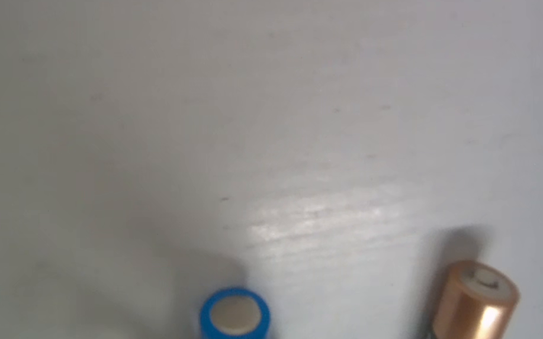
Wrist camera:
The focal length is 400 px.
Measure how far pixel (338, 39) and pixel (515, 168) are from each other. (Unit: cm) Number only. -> 5
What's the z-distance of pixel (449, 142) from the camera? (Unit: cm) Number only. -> 8
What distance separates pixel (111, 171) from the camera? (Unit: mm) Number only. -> 66
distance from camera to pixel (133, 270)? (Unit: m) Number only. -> 0.08
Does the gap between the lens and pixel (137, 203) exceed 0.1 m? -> No.
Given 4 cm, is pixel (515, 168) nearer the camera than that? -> No.
